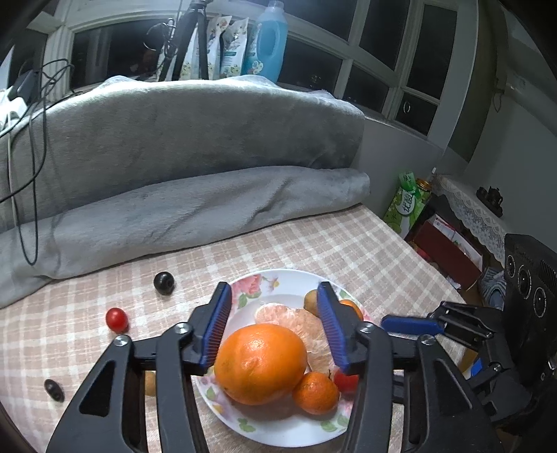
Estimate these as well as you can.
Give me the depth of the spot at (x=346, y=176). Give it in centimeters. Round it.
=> From the lens, the spot at (x=346, y=176) is about 41 centimeters away.
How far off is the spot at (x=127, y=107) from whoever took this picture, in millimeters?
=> The depth of the spot at (x=127, y=107) is 163 millimeters.
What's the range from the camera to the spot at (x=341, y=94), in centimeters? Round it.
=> The spot at (x=341, y=94) appears at a camera distance of 118 centimeters.
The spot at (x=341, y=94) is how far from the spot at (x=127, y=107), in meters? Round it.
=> The spot at (x=341, y=94) lies at a distance from the spot at (x=127, y=107) of about 1.43 meters.
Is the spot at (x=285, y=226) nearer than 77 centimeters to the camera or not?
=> Yes.
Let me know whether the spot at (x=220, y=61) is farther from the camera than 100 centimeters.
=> No.
